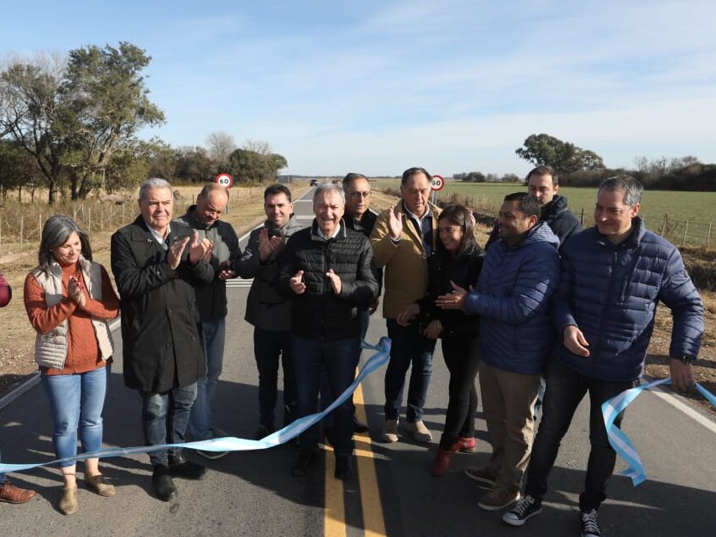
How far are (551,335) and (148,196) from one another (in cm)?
255

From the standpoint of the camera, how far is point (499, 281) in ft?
11.2

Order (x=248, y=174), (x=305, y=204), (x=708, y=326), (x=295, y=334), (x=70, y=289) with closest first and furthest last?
(x=70, y=289), (x=295, y=334), (x=708, y=326), (x=305, y=204), (x=248, y=174)

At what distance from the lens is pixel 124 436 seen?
425 centimetres

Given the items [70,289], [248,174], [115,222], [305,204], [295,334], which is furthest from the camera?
[248,174]

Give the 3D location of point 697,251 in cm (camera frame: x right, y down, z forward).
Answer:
(1040, -53, 1834)

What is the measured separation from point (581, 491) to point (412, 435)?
1235 millimetres

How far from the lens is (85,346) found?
3253 mm

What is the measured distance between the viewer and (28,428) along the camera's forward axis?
4.31 meters

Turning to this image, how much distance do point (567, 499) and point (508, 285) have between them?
1.46 meters

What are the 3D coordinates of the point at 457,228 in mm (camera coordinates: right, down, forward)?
(648, -265, 3818)

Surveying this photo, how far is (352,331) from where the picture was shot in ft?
12.5

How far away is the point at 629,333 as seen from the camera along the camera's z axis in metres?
3.11

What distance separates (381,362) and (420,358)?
1.40 feet

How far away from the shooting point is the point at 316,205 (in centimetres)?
369

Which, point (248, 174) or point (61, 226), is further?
point (248, 174)

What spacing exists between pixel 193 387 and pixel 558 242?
252 cm

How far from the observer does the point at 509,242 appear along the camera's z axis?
3.42 meters

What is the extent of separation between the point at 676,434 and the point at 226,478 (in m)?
3.60

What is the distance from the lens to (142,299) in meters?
3.36

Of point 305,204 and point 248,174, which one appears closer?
point 305,204

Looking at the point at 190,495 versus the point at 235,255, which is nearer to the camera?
the point at 190,495

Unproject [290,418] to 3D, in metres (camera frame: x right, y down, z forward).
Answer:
(-0.53, 1.18, 4.40)
